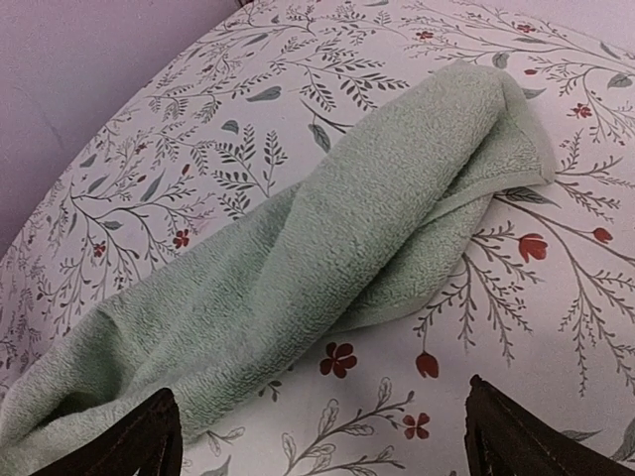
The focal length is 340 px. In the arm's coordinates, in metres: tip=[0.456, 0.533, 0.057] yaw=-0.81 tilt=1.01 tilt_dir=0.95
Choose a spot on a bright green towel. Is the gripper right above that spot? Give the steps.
Bright green towel: at (349, 250)
Spot straight below the gripper: (353, 410)
Gap right in the image: about 0.008 m
Gap up in the image: about 0.060 m
Image right, in the arm's axes = (cos(yaw), sin(yaw)) = (cos(-0.81), sin(-0.81)) = (0.689, -0.724)
Image up, in the arm's axes = (-sin(yaw), cos(yaw)) = (0.724, 0.689)
Move = gap right * image right + gap up * image up = 0.008 * (0.689, -0.724) + 0.060 * (0.724, 0.689) = (0.049, 0.036) m
Goal = tip + move = (0.456, 0.533) + (0.049, 0.036) = (0.505, 0.569) m
Distance to move = sqrt(0.049^2 + 0.036^2) = 0.061 m
Lined up (within 0.02 m)? 0.061 >= 0.02, so no
